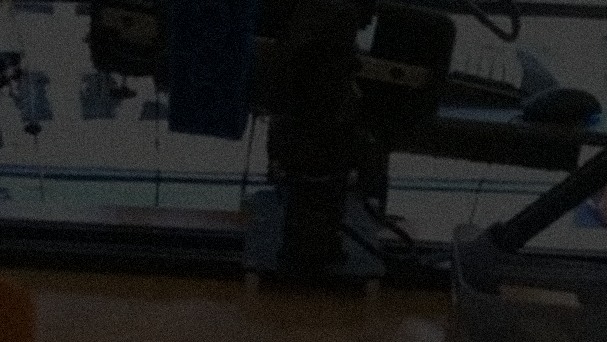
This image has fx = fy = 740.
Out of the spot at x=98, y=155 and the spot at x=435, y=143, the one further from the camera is the spot at x=98, y=155.
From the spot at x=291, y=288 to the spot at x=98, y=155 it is 2757 millimeters.
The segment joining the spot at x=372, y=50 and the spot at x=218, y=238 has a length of 245 millimeters.
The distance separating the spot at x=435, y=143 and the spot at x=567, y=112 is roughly 181 millimeters.
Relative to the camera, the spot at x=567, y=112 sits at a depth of 1014 millimeters.
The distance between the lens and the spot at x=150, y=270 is 643 millimeters.
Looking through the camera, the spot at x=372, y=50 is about 543 millimeters away.
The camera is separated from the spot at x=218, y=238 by 688 millimeters.
